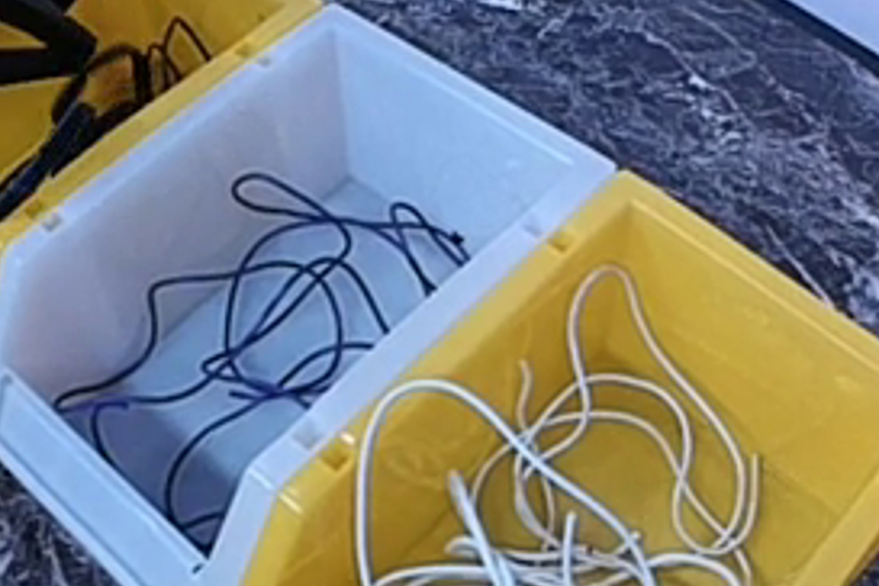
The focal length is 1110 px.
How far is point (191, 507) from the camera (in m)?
0.348
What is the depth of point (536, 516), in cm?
33.6
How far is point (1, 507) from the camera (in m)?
0.354
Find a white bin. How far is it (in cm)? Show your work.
Position in the image: (339, 111)
Opposite edges: (55, 514), (437, 61)
Span in the image = sqrt((437 - 55)**2 + (514 - 61)**2) = 593 px
Physical span ~ 18.3 cm
Depth = focal length * physical span / span in the image = 1110 * 18.3 / 593 = 34.3 cm
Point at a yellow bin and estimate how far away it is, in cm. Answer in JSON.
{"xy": [845, 423], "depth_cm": 30.4}
